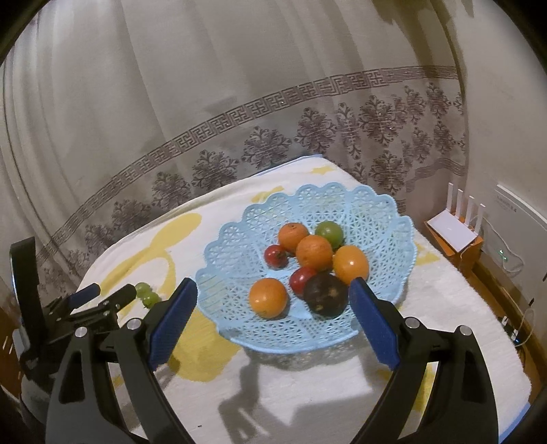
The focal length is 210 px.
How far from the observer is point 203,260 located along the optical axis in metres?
0.33

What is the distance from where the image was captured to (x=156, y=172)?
535mm

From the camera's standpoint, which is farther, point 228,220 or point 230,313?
point 228,220

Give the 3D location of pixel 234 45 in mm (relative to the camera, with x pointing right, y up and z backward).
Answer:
(-93, 456, -388)

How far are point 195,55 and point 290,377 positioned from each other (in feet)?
2.12

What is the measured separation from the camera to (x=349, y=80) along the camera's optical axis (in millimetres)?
400

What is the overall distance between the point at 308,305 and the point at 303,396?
0.08 metres

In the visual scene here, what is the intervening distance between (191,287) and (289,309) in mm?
119

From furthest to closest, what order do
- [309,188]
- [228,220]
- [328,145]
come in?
1. [328,145]
2. [228,220]
3. [309,188]

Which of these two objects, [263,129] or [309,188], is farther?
[263,129]

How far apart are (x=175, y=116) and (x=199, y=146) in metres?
0.11

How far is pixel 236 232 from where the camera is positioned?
266mm

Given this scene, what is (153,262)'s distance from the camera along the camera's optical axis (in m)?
0.38

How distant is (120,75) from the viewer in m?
0.35

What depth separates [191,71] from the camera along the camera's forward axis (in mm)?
406

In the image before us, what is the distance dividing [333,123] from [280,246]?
442 mm

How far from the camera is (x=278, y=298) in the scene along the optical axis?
0.597 ft

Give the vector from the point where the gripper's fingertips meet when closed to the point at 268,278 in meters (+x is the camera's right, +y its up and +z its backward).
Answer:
(-0.004, -0.017, -0.071)

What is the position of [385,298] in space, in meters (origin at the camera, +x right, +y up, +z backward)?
(0.083, -0.054, -0.129)

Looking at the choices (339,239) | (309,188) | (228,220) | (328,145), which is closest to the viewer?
(339,239)

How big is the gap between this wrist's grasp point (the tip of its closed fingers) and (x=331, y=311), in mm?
69

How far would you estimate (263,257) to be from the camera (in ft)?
0.86

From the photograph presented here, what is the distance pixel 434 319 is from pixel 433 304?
0.02 m

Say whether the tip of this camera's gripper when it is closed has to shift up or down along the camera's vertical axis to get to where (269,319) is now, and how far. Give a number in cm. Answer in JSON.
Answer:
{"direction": "down", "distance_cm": 5.3}

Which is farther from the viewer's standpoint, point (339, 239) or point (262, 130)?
point (262, 130)

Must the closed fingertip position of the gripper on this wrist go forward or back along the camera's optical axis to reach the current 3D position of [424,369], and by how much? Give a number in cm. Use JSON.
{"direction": "back", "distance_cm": 8.6}

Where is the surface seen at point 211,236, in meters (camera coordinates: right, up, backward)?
(-0.108, -0.022, -0.371)
